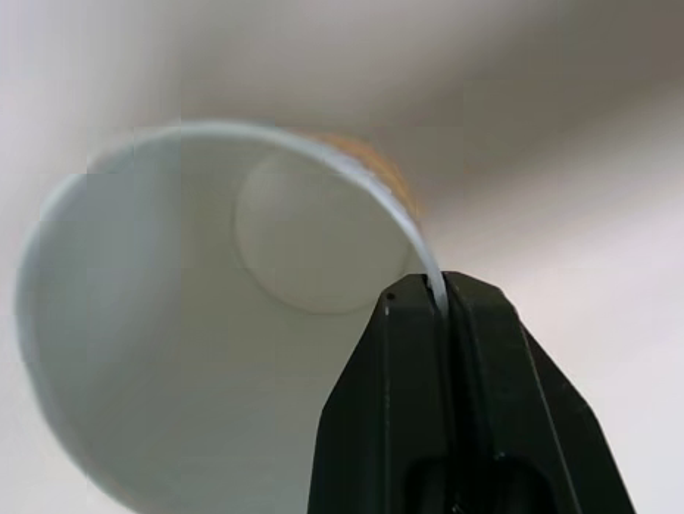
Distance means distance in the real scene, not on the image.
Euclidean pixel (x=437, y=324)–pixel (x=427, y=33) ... 14 centimeters
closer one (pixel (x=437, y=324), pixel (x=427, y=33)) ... Pixel (x=437, y=324)
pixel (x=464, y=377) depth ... 7 centimeters
